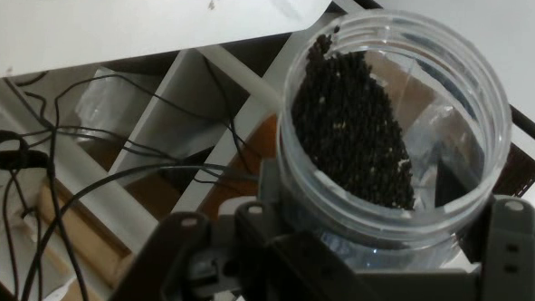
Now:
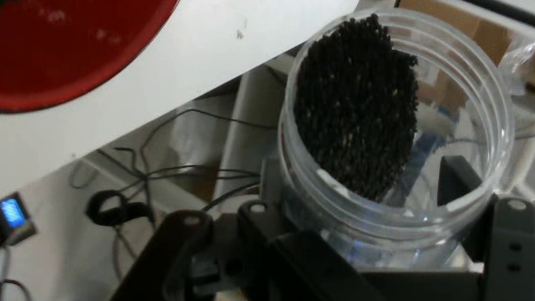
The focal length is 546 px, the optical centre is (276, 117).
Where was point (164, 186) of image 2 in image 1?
[70, 144]
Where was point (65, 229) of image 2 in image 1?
out of view
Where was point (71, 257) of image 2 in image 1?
out of view
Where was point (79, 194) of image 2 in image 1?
out of view
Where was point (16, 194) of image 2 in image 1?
out of view
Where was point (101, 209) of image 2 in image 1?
out of view
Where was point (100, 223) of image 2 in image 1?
out of view
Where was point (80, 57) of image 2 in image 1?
out of view
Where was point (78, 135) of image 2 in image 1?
[24, 50]
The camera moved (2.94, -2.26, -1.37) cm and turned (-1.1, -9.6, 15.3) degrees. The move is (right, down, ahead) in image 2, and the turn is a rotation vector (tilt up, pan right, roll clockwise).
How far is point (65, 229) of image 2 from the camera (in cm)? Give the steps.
In image 1: out of view, so can't triangulate
Depth by eye: about 132.7 cm
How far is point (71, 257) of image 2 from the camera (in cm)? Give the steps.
In image 1: out of view, so can't triangulate
Depth by eye: about 139.8 cm
